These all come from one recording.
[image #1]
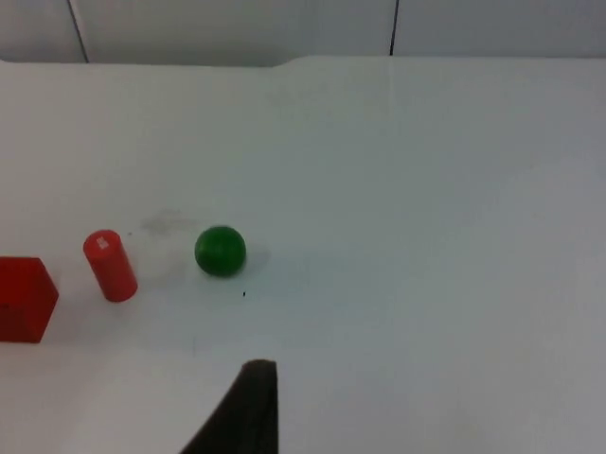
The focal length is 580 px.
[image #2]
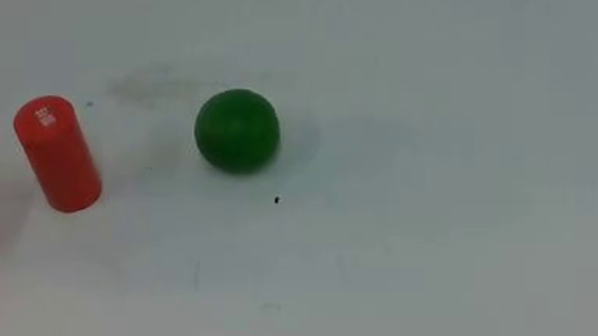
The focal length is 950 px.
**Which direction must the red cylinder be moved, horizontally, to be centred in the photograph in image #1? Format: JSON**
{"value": "right"}

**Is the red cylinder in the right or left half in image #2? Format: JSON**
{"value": "left"}

